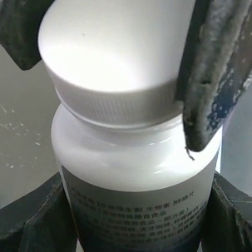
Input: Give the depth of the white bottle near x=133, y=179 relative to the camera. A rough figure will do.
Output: 79mm
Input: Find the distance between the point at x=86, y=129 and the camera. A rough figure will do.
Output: 81mm
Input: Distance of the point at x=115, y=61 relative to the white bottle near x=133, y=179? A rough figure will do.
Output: 32mm
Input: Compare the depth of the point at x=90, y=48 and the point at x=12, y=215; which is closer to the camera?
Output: the point at x=90, y=48
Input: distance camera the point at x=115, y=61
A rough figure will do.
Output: 60mm
